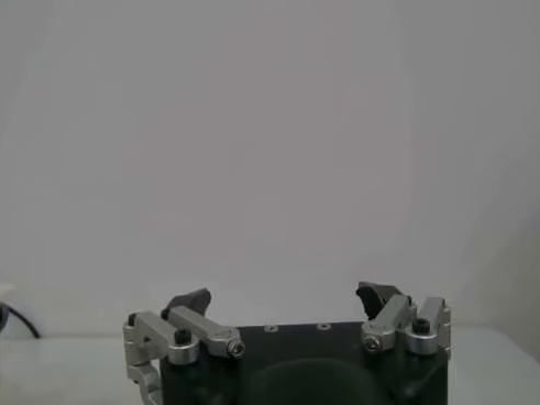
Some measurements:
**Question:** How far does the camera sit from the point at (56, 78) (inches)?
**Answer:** 20.7 inches

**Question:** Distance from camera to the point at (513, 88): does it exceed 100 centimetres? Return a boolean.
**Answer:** False

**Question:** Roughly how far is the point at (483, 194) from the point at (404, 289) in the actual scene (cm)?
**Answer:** 17.5 centimetres

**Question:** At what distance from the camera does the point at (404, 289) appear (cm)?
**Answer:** 53.9 centimetres

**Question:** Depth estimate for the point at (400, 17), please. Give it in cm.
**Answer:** 47.7 centimetres

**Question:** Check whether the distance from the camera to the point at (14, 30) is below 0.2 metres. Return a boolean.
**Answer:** False

